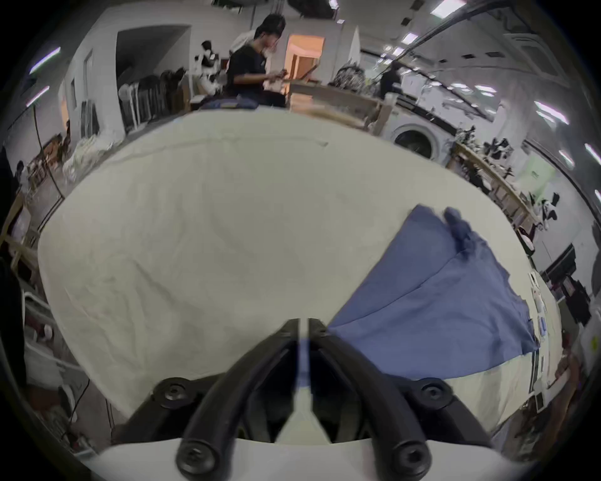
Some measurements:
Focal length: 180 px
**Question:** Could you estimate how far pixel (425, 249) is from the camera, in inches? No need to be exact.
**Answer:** ~12 inches

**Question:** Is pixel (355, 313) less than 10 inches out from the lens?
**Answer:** Yep

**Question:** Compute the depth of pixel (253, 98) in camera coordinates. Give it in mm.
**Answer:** ~1097 millimetres

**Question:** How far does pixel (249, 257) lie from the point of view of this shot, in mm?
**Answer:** ~226 millimetres

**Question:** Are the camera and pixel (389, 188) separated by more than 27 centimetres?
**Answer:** Yep

